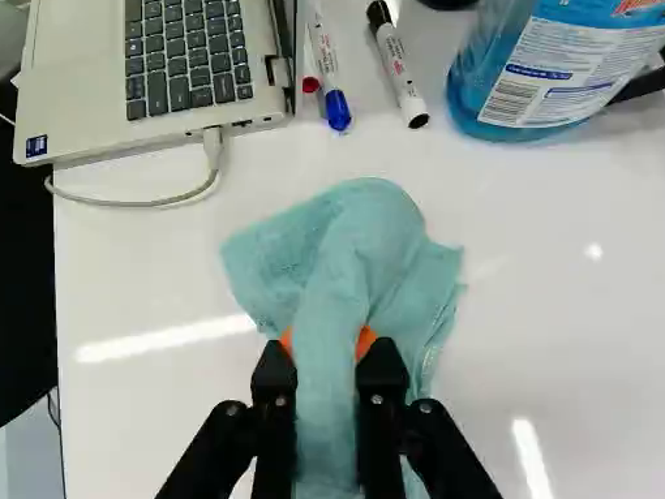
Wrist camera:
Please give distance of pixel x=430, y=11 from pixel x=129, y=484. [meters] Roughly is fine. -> I get 0.44 metres.
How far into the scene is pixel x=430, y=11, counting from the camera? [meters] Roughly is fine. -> Depth: 0.30 metres.
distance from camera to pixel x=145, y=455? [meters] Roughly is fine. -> 0.19 metres from the camera.
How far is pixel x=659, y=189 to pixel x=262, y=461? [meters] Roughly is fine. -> Looks like 0.33 metres.
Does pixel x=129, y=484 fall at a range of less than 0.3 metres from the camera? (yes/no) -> Yes.
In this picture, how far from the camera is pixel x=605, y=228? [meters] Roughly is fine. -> Close to 0.23 metres.
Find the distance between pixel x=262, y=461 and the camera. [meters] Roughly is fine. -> I'd estimate 0.10 metres.
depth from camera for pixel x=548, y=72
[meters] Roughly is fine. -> 0.19 metres, roughly.
